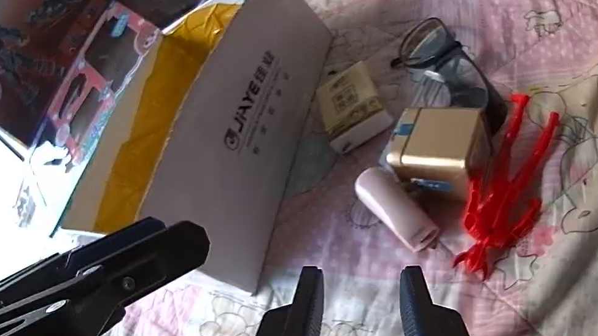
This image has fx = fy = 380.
If the image were flipped top to bottom before planning, on which side, right or left, would the box at (434, 151) appear?

right

If you had to point to where the box at (434, 151) isn't, would you point left or right of centre?

left

